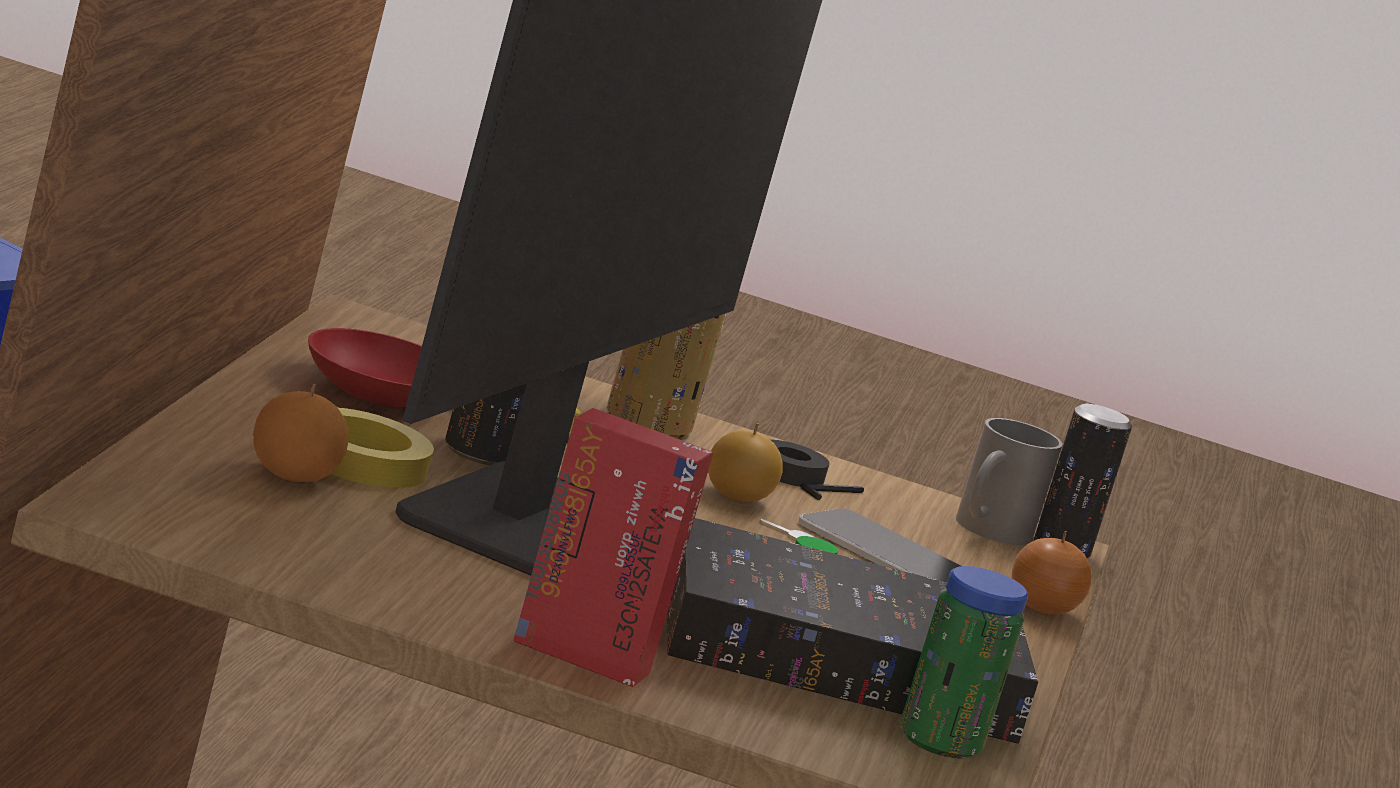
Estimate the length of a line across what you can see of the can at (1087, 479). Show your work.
Physical span ≈ 5.3 cm
Endpoints: (1055, 469), (1112, 487)
Span in pixels = √((1112 - 1055)² + (487 - 469)²) = 60 px
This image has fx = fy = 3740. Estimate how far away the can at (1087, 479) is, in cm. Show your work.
Depth = focal length × physical span / span in pixels = 3740 × 5.3 / 60 = 330.4 cm
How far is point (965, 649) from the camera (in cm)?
274.5
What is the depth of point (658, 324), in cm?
309.3
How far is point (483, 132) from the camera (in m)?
2.642
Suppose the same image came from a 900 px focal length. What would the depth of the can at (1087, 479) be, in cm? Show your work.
Depth = focal length × physical span / span in pixels = 900 × 5.3 / 60 = 79.5 cm
